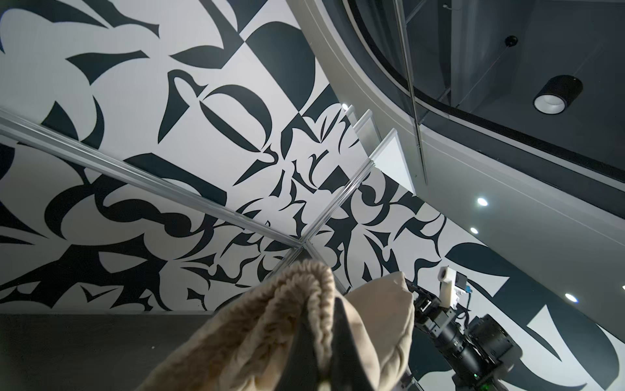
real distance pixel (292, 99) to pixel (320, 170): 12.3 in
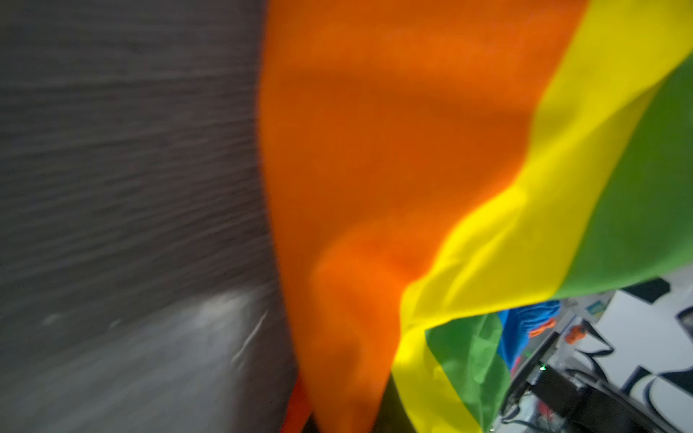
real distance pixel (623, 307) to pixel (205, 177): 34.2 in
